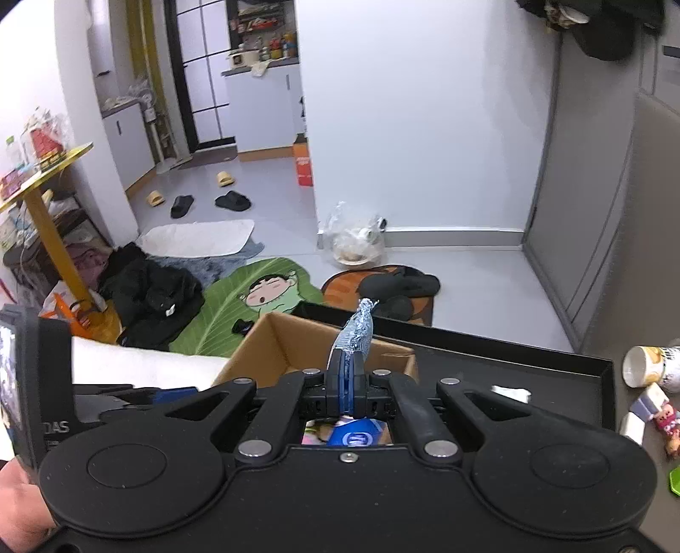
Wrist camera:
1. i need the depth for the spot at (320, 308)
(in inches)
15.5 inches from the camera.
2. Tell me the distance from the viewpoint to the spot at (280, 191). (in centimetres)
Estimated at 175.7 centimetres.
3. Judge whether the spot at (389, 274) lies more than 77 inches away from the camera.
No
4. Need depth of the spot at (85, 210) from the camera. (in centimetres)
The spot at (85, 210) sits about 112.1 centimetres away.
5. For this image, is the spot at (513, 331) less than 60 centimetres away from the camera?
No
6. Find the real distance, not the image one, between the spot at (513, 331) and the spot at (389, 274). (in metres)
About 0.465 metres, straight-line.
